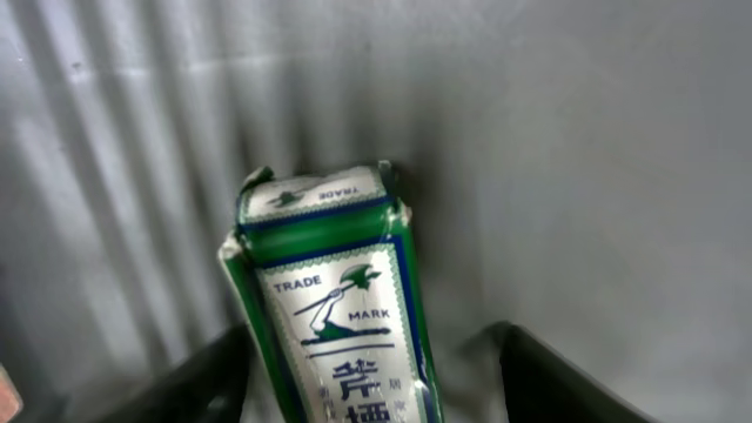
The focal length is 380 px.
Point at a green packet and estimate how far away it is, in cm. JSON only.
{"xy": [317, 252], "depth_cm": 6.4}
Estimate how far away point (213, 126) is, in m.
0.08
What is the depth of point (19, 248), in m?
0.08
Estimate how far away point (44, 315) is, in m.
0.09
